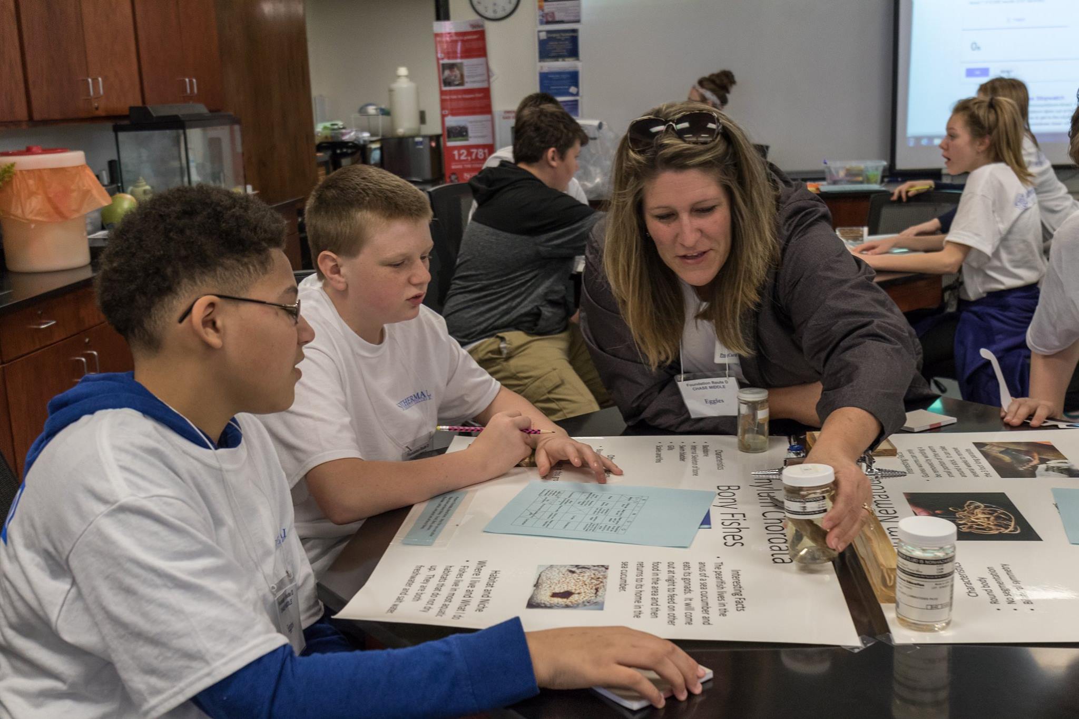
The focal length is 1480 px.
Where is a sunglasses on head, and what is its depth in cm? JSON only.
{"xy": [677, 125], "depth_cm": 192.9}
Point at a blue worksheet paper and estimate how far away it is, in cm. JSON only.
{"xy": [604, 512], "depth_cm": 165.2}
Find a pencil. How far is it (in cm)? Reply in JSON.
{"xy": [481, 429], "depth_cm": 193.5}
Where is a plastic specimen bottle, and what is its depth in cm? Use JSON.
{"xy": [925, 572], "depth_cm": 134.9}
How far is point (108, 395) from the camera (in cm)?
135.7
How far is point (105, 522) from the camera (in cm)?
128.2
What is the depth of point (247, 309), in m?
1.430
